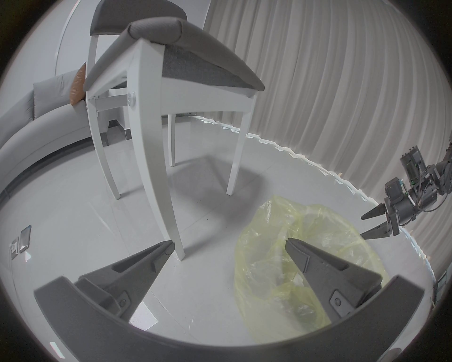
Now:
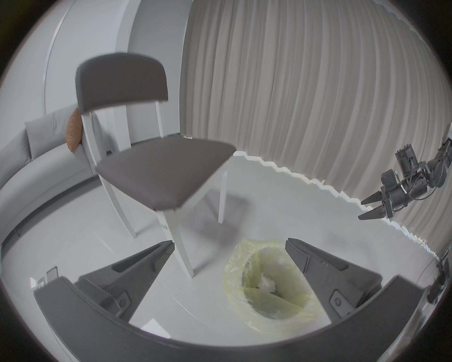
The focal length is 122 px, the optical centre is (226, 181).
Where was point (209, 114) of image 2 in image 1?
hidden
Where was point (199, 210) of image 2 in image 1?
[204, 178]
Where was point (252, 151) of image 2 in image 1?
[266, 134]
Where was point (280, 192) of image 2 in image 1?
[297, 176]
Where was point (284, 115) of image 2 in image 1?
[305, 98]
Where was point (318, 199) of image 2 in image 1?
[336, 191]
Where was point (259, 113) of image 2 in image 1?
[280, 93]
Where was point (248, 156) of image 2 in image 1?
[262, 139]
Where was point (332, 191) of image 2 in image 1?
[350, 187]
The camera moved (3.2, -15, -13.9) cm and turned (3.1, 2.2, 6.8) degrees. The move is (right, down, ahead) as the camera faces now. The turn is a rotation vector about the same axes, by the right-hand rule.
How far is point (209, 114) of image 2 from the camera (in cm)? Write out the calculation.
Match in image 1: hidden, so can't triangulate
Estimated depth ≈ 164.9 cm
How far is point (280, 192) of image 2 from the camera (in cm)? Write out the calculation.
Match in image 1: (297, 176)
Lens distortion: too large to triangulate
Estimated depth ≈ 101.1 cm
